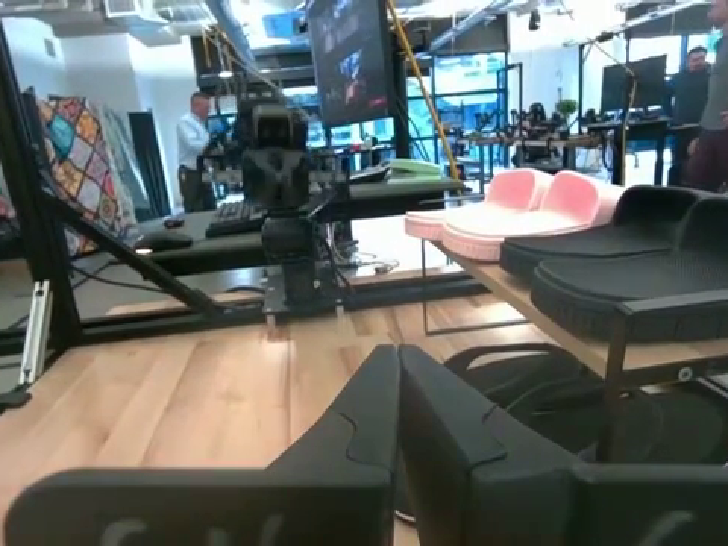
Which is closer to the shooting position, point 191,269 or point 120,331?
point 120,331

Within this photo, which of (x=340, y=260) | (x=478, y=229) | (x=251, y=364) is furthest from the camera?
(x=340, y=260)

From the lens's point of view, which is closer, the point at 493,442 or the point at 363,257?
the point at 493,442

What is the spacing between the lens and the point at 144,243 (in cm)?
104.8

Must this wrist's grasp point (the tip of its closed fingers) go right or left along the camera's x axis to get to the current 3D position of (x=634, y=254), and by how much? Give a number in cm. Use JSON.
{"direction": "right", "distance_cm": 17.9}

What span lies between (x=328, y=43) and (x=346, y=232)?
484mm

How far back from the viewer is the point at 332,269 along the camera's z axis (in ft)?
2.675

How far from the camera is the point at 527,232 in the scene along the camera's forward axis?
1.490 ft

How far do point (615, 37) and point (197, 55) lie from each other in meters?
3.854

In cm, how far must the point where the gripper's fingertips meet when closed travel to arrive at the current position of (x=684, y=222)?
33.3

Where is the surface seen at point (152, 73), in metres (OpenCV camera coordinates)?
(-2.038, -1.919, 4.706)

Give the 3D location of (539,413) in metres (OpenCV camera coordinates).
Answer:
(0.148, 0.118, 0.418)

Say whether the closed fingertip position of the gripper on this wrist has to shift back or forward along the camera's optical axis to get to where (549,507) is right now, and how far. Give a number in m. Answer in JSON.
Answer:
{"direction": "back", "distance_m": 0.065}

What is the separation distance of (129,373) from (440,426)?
2.148 feet

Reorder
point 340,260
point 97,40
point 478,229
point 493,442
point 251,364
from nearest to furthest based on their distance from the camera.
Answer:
point 493,442 → point 478,229 → point 251,364 → point 340,260 → point 97,40

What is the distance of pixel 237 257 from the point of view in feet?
3.500

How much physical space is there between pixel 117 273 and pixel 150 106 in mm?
4502

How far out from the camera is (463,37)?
4825mm

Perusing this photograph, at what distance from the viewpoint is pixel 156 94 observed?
475.3 cm

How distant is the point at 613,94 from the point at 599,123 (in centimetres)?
30.2

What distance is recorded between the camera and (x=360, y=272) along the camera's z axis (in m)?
0.932

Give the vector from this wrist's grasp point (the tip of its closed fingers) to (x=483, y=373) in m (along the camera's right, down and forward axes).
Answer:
(0.107, 0.080, 0.376)

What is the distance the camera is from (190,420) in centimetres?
51.1

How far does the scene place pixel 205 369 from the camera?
63.1 cm

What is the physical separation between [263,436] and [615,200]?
393 mm

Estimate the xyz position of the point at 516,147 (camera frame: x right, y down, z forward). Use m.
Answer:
(1.367, -1.123, 4.461)
